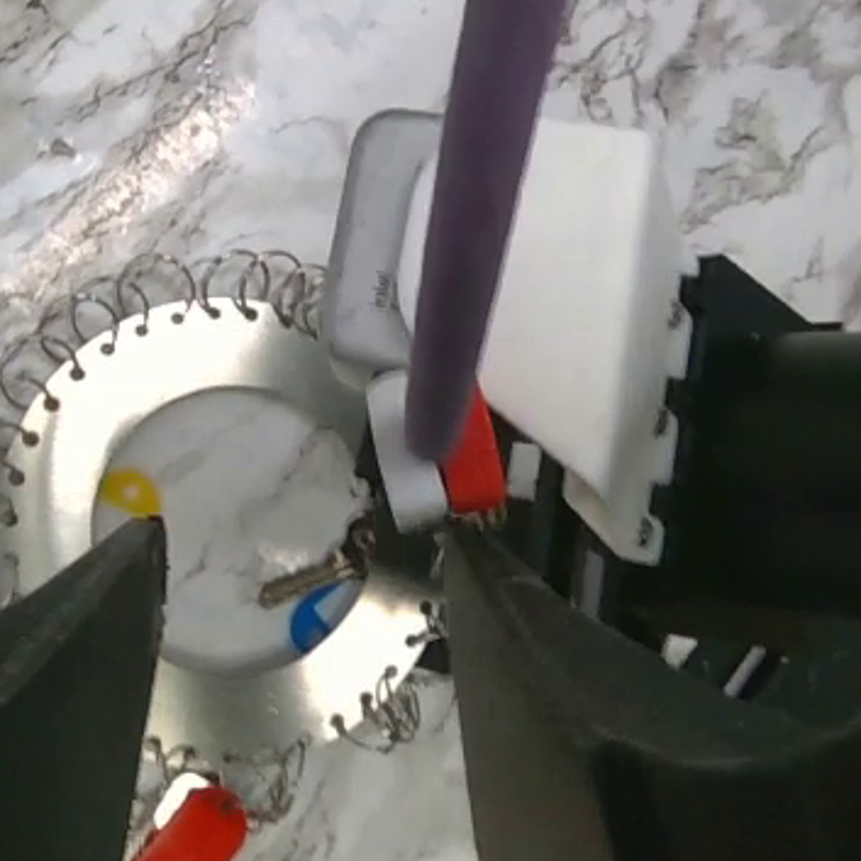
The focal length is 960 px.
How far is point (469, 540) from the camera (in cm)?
13.3
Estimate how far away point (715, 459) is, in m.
0.178
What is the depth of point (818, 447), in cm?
16.6
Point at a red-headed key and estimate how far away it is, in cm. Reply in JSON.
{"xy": [186, 854], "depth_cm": 27.3}
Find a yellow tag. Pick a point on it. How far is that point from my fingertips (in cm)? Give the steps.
Where the fingertips would meet: at (302, 542), depth ≈ 14.9 cm
Yellow tag: at (128, 489), depth ≈ 28.2 cm
Forward = object depth - fingertip depth = 28.2 - 14.9 = 13.3 cm
Right of the fingertips ≈ -5.7 cm
Down from the fingertips ≈ 0.1 cm
Total distance = √(forward² + right² + down²) = √(13.3² + (-5.7)² + 0.1²) = 14.5 cm
